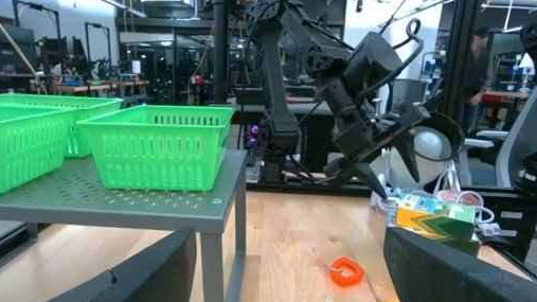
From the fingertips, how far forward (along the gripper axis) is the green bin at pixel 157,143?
about 17.1 cm

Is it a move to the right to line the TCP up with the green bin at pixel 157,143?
no

